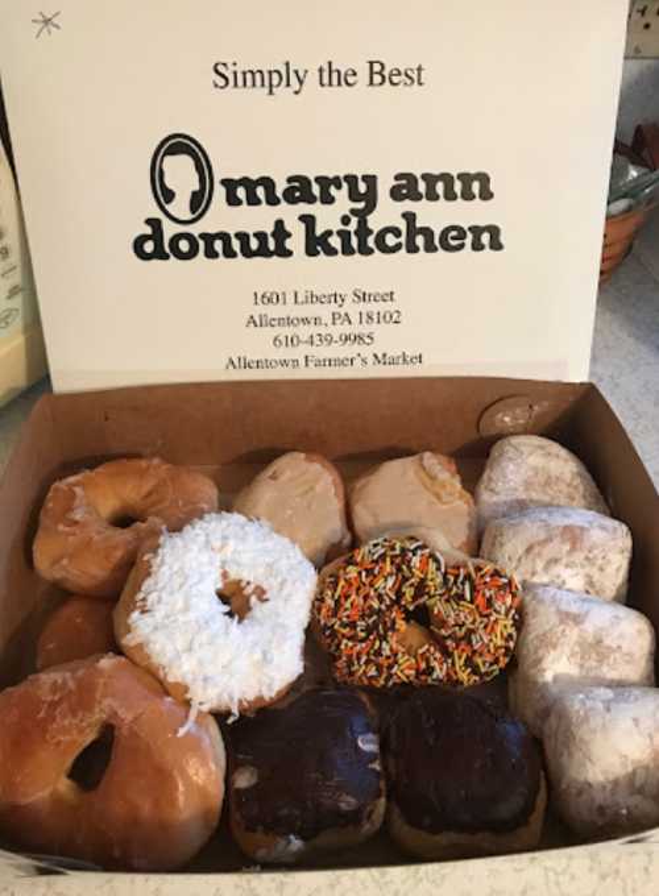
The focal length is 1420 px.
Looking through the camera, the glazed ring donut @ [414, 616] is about 0.664 m away.
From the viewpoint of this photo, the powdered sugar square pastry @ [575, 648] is 0.629 m away.
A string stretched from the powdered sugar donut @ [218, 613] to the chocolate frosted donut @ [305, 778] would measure 0.086 m.
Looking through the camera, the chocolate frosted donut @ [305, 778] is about 0.586 m away.
